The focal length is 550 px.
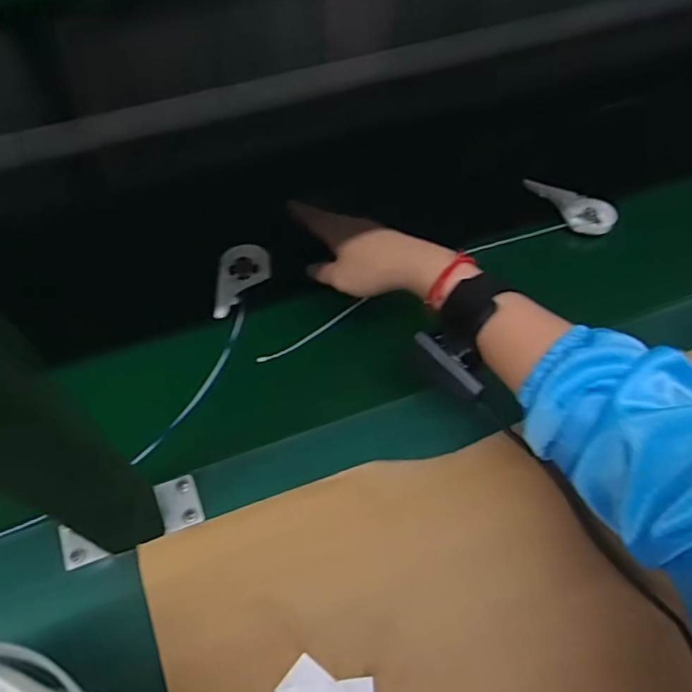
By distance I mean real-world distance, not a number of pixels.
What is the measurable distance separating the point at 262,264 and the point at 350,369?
0.450 ft

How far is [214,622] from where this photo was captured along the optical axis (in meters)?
0.347

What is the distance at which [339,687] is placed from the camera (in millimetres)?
329

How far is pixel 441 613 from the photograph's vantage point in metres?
0.379

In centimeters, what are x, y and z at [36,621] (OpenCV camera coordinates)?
(-31.1, 27.8, 51.5)

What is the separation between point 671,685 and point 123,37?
160.8 centimetres

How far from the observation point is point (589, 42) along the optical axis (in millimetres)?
1055

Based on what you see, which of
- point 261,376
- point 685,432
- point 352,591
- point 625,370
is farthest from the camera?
point 261,376

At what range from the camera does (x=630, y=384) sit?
32.4 cm

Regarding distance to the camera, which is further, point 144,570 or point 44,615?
point 44,615

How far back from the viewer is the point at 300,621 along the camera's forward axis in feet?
1.156

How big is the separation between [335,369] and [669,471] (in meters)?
0.280

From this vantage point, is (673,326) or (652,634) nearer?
(652,634)

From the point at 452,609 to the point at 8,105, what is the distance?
1.204 meters

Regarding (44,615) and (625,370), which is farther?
(44,615)

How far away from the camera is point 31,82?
111.4 cm

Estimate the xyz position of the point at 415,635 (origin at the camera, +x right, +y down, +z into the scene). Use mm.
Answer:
(49, 208, 367)

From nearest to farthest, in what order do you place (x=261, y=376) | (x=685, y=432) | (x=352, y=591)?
(x=685, y=432)
(x=352, y=591)
(x=261, y=376)

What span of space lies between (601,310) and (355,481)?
1.163 ft

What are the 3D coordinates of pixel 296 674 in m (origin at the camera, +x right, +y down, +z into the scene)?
(-0.033, 0.216, 0.333)

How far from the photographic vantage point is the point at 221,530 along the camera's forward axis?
15.03 inches

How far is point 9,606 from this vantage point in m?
0.503

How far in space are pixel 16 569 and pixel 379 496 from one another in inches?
14.81
